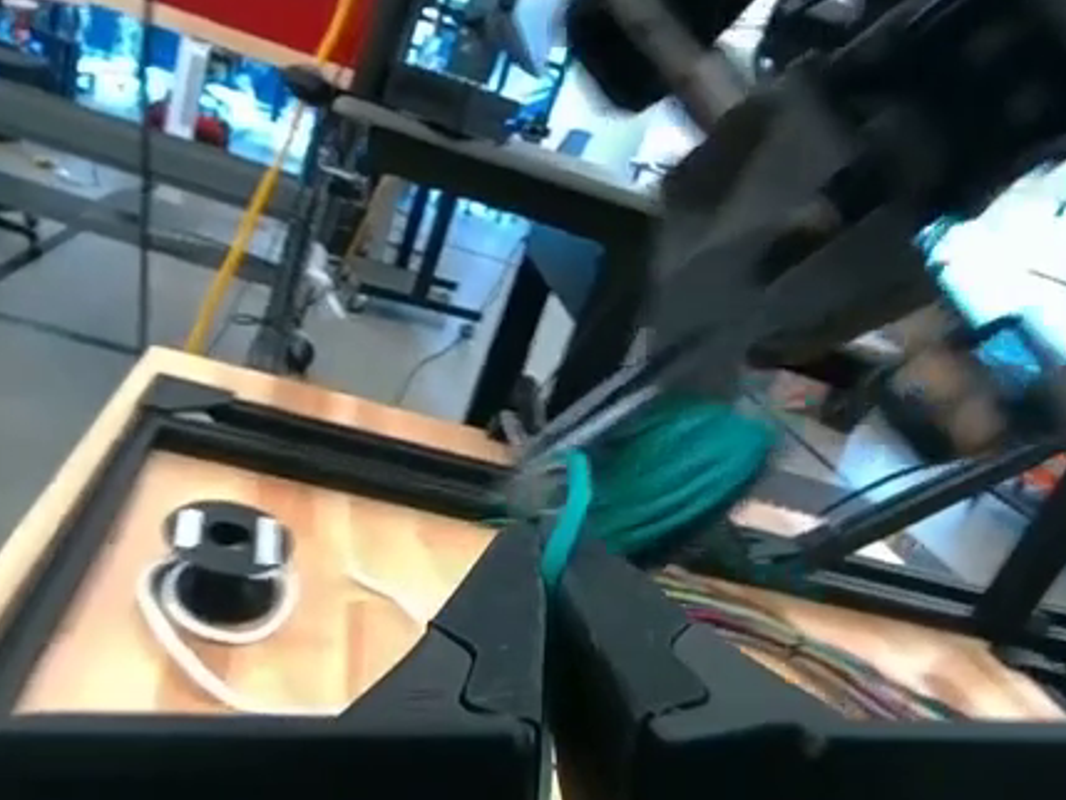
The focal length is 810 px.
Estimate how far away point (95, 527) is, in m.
0.429
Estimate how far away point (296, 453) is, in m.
0.575
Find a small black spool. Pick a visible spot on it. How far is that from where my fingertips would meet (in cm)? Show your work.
Where the fingertips would meet: pixel (528, 563), depth: about 11.0 cm
Small black spool: pixel (229, 540), depth: about 43.6 cm
Ahead = object depth - fingertip depth = 43.6 - 11.0 = 32.6 cm
Right of the fingertips: about -13.2 cm
Down from the fingertips: about 4.5 cm
Distance = sqrt(ahead^2 + right^2 + down^2) = sqrt(32.6^2 + (-13.2)^2 + 4.5^2) = 35.5 cm
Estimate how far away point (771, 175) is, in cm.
20.6
